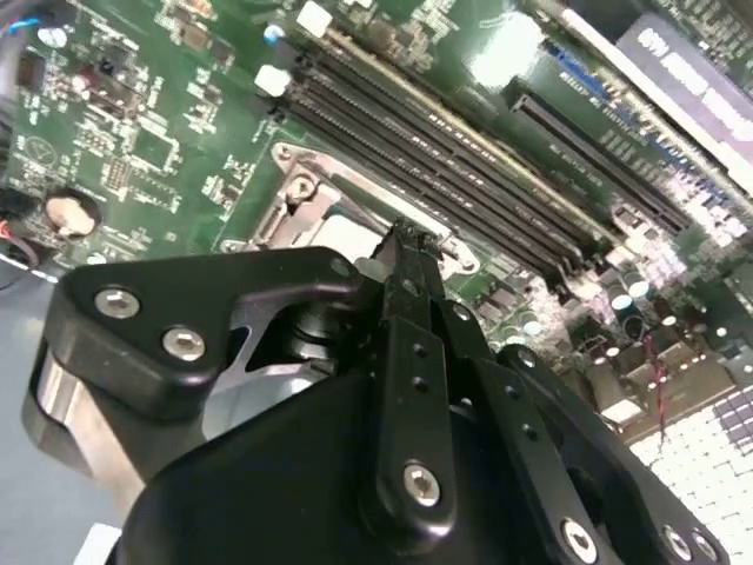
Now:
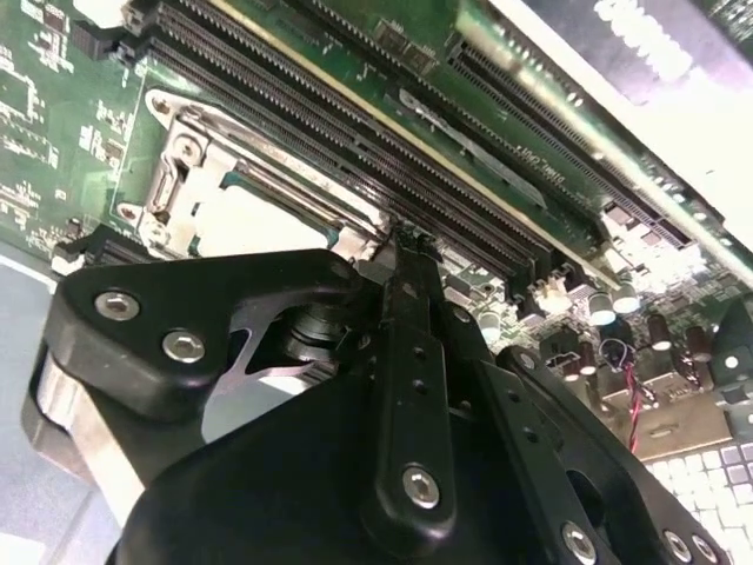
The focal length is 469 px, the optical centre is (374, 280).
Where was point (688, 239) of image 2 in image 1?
[681, 229]
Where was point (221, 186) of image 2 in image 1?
[323, 217]
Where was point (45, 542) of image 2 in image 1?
hidden
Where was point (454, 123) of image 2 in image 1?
[510, 155]
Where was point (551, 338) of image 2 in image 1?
[579, 329]
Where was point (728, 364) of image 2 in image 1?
[719, 334]
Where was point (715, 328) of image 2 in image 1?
[705, 306]
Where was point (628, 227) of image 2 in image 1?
[634, 227]
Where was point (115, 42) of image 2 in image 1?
[275, 107]
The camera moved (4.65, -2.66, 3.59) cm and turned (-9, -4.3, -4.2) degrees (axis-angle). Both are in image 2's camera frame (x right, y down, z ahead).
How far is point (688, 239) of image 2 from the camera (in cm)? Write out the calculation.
Same point in image 1: (681, 229)
Lens distortion: small
With the camera's turn undone = (681, 229) rotated by (9, 4.3, 4.2) degrees = (750, 174)
Disparity in y = 174 - 239 = -65 px
Pixels from centre = 174 - 280 = -106 px
Depth = (focal length * move down - pixels from centre * move ahead) / disparity = (469 * (-2.66) - (-106) * 3.59) / (-65) = (-1247.54 - (-380.54)) / (-65) = -867 / (-65) = 13.3 cm
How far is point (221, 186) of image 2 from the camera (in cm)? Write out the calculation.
Same point in image 1: (323, 217)
Lens distortion: small
With the camera's turn undone = (323, 217) rotated by (9, 4.3, 4.2) degrees = (365, 138)
Disparity in x = 365 - 221 = 144 px
Pixels from centre = 365 - 374 = -9 px
Depth = (focal length * move right - pixels from centre * move ahead) / disparity = (469 * 4.65 - (-9) * 3.59) / 144 = (2180.85 - (-32.31)) / 144 = 2213.16 / 144 = 15.4 cm
